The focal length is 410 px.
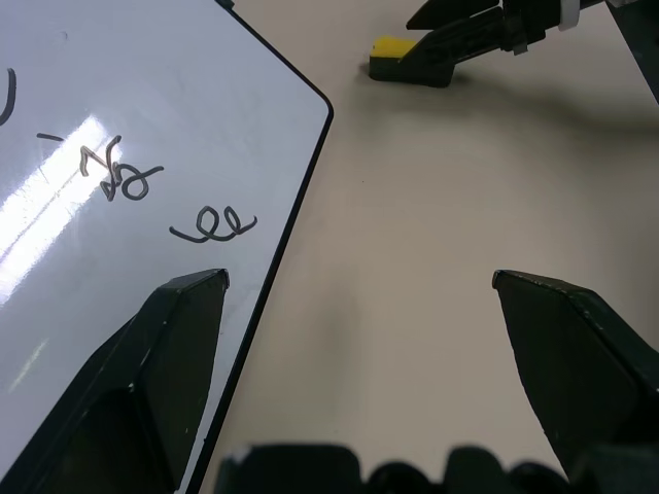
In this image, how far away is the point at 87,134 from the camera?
0.16 metres

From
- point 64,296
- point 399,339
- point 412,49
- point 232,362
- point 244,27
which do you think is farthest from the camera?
point 412,49

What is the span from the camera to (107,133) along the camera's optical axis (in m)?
0.16

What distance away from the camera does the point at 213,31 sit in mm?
222

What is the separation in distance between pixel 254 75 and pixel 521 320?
7.82 inches

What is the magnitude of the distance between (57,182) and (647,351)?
173 mm

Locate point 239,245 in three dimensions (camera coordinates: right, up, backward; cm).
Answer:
(-4.0, 0.2, -18.4)

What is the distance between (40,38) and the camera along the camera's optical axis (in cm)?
15.8

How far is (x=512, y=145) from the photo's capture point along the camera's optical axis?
286 mm

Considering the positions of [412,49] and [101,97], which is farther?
[412,49]

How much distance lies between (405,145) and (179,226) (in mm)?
170

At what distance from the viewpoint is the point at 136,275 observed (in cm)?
15.0

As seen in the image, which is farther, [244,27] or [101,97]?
[244,27]

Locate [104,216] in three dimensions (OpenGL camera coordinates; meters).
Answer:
(-0.083, 0.012, -0.150)

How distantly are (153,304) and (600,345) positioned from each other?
3.01 inches

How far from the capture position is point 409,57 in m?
0.29

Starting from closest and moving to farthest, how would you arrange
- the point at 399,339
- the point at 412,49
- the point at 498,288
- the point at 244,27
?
the point at 498,288, the point at 399,339, the point at 244,27, the point at 412,49

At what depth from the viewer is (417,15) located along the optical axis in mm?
309

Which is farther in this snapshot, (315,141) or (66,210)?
(315,141)

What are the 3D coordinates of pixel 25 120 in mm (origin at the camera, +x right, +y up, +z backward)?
(-109, 46, -144)

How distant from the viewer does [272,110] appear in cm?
22.8

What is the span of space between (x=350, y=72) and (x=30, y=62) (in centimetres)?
21.4

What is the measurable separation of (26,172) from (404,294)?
6.67 inches
